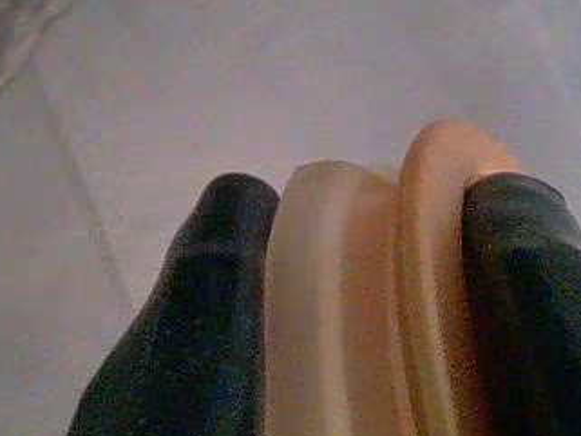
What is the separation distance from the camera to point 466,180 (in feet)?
0.324

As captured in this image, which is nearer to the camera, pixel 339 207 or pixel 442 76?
pixel 339 207

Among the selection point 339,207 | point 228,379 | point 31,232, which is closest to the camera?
point 228,379

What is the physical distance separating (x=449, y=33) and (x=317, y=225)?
0.642 meters

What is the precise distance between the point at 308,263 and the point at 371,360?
0.014 metres

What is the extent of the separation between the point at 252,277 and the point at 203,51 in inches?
24.73

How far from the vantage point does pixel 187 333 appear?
6.8 cm

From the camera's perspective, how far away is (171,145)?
68.2cm

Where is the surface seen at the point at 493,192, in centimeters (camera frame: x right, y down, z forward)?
(2.5, -0.3, 9.2)

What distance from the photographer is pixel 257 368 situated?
0.231 feet

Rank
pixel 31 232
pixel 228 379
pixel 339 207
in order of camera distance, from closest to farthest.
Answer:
pixel 228 379, pixel 339 207, pixel 31 232

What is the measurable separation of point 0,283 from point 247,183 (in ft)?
2.071

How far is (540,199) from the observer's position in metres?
0.090

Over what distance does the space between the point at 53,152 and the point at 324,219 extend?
2.070ft

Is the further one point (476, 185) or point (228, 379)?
point (476, 185)

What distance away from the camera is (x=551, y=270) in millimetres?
72

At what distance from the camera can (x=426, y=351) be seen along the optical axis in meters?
0.072

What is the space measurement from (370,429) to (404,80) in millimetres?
642

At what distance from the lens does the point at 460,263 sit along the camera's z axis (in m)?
0.084

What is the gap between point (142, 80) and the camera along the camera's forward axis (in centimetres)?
68.1

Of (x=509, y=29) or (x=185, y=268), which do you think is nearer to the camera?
(x=185, y=268)

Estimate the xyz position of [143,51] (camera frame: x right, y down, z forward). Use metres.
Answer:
(-0.136, -0.154, 0.680)

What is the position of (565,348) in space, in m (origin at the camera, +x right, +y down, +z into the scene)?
(0.024, 0.011, 0.064)
